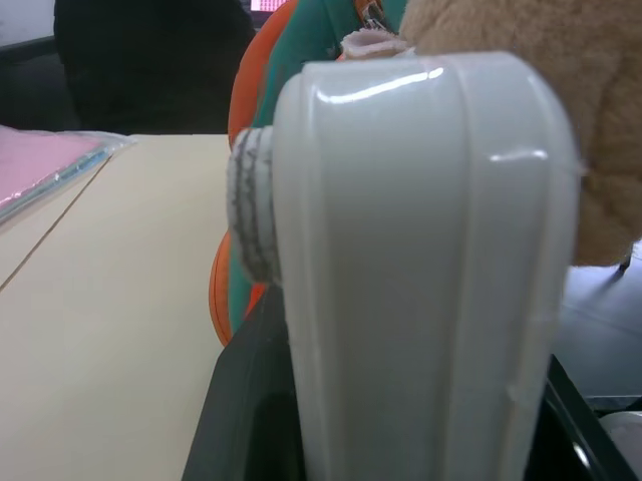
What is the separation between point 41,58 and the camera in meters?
0.805

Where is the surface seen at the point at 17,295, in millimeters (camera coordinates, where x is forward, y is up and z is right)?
(302, -41, -235)

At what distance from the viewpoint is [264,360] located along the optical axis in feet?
0.205

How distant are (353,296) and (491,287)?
0.067 ft

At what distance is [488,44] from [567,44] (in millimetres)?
14

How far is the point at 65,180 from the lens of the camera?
1.388 feet

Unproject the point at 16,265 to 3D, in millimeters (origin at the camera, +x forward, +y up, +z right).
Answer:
(329, -19, -257)

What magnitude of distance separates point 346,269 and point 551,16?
0.060m

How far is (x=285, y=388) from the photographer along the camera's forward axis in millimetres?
60

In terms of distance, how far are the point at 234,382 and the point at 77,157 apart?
485 millimetres

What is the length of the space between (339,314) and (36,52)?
40.47 inches

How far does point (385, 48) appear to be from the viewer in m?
0.092

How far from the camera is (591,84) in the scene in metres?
0.068

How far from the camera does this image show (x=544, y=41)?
71 millimetres

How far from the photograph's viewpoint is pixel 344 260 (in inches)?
2.25

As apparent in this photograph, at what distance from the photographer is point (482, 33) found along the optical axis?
0.250 ft

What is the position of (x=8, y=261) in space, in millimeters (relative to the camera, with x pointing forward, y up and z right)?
(333, -16, -267)
